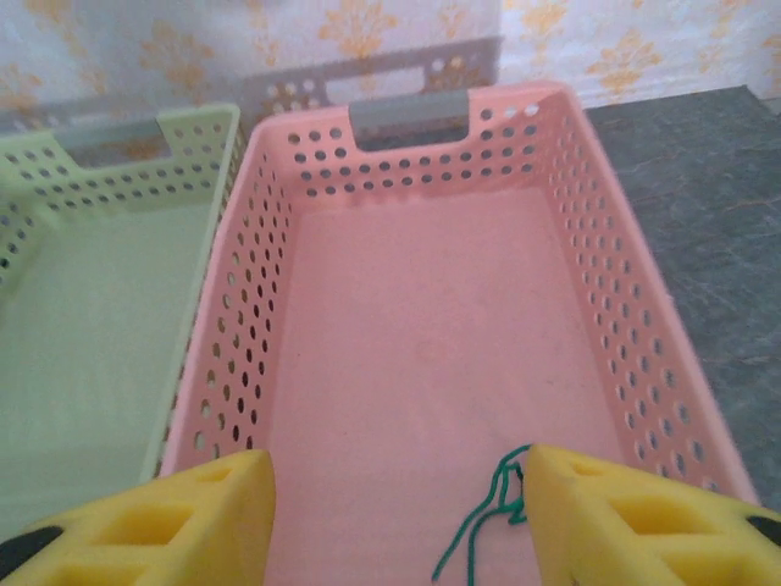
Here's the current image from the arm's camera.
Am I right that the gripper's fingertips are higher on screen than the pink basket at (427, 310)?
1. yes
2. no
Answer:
2
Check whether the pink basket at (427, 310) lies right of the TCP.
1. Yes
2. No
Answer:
1
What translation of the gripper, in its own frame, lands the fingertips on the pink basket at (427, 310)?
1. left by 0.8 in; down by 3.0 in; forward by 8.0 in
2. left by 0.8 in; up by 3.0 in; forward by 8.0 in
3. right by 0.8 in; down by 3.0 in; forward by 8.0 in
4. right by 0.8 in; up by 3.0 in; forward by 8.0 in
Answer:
3
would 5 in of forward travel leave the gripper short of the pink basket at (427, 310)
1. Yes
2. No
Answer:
1
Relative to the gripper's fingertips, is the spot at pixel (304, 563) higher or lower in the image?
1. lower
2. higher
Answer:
1
